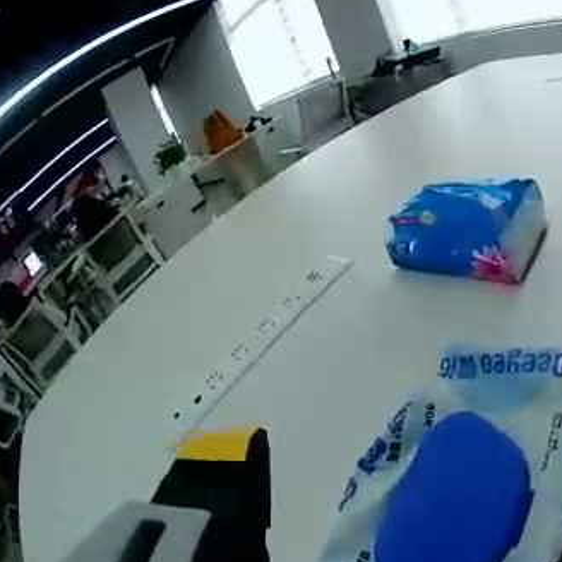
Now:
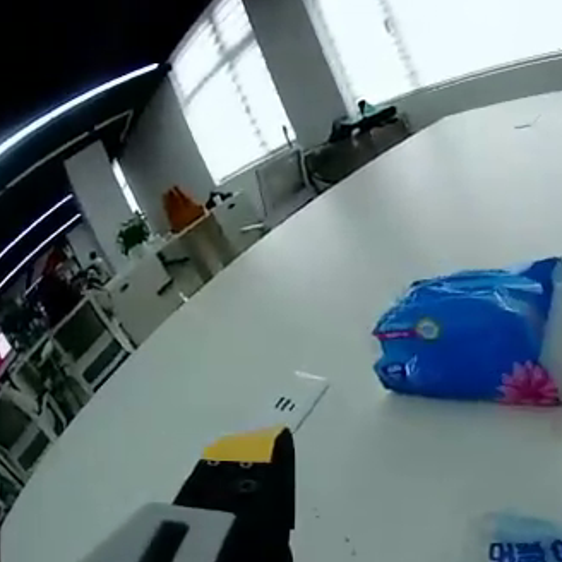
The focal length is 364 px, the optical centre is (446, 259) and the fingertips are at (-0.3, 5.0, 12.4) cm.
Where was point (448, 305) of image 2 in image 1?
[443, 201]
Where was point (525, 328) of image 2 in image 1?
[493, 220]
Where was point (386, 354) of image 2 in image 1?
[397, 235]
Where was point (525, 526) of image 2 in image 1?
[469, 350]
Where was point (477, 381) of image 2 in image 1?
[458, 259]
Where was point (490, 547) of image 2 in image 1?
[442, 361]
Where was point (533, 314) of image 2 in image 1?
[500, 211]
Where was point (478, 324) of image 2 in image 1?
[463, 216]
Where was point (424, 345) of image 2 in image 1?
[424, 229]
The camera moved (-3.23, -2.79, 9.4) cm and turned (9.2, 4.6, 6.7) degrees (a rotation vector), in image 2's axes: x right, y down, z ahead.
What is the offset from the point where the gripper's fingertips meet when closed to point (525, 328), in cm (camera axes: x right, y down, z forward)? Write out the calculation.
Match in image 1: (493, 220)
Lens distortion: small
With the camera's turn undone = (493, 220) rotated by (-9.2, -4.6, -6.7) degrees = (462, 275)
Parallax in x = 462 − 525 = -63 px
Pixels from centre = 462 − 446 = 16 px
Depth = (focal length × move right − pixels from centre × move ahead) / parallax = (364 × (-3.23) − 16 × 9.4) / (-63) = (-1175.72 − 150.4) / (-63) = -1326.12 / (-63) = 21.0 cm
Right of the camera ≈ 4.7 cm
Down from the camera ≈ 4.1 cm
Offset = (right, down, depth) − fingertips = (4.7, 4.1, 21.0) − (-0.3, 5.0, 12.4) = (5.0, -0.9, 8.6) cm
Between the fingers? no
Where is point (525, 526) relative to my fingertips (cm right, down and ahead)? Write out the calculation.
Match in image 1: (469, 350)
Lens distortion: too large to triangulate
Depth ≈ 13.5 cm
Right of the camera ≈ 3.8 cm
Down from the camera ≈ 12.7 cm
Offset = (right, down, depth) − fingertips = (3.8, 12.7, 13.5) − (-0.3, 5.0, 12.4) = (4.1, 7.7, 1.1) cm
Between the fingers? no
